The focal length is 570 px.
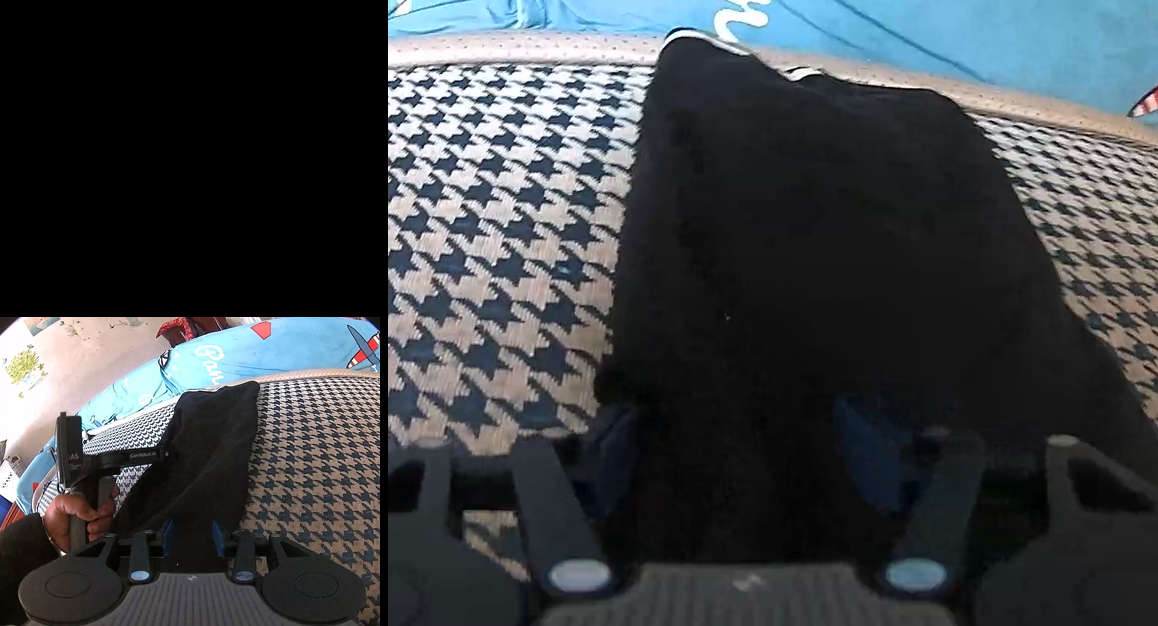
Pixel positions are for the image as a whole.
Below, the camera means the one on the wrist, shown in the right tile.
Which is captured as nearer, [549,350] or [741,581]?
[741,581]

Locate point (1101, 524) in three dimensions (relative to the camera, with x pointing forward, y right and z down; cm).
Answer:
(6.5, 4.5, 3.0)

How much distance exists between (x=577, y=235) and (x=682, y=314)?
8.3cm

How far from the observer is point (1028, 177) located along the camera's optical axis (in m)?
0.340

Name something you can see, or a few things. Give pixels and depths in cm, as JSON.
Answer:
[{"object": "black garment", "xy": [811, 222], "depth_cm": 21.3}]

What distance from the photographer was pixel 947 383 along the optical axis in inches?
7.08

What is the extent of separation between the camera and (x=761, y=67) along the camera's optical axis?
271 millimetres

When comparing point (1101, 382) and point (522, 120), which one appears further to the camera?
point (522, 120)

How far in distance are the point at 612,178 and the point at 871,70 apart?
0.771ft

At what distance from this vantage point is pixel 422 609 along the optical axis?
0.048 m

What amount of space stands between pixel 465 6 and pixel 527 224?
0.233 metres

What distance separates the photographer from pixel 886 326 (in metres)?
0.191

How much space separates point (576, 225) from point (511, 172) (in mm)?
52

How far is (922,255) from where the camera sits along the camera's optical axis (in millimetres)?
217

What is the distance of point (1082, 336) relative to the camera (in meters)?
0.217

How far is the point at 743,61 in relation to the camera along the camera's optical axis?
0.865ft

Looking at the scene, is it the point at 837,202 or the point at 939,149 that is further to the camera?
the point at 939,149

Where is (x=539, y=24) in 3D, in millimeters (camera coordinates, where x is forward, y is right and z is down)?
(339, -165, -202)
